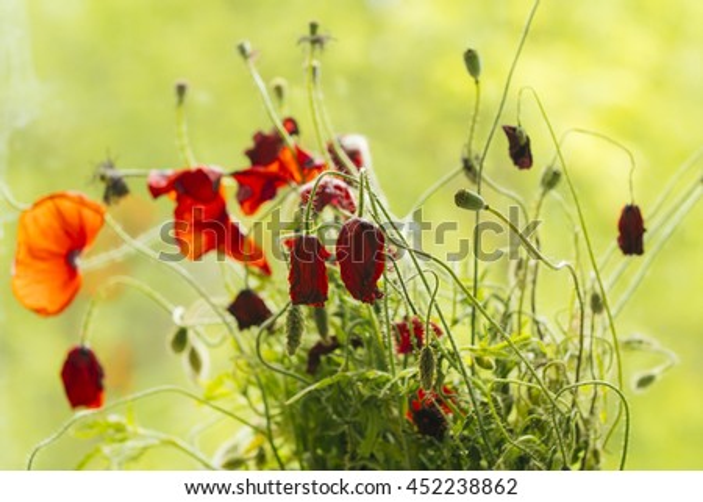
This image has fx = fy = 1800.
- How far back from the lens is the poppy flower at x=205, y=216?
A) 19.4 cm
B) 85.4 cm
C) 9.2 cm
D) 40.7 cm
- B)
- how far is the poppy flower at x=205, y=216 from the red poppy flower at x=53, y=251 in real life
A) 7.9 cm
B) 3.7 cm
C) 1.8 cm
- A)
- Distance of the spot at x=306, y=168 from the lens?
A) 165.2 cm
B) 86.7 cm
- B)
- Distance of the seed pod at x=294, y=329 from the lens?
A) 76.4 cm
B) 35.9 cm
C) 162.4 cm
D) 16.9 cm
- A)
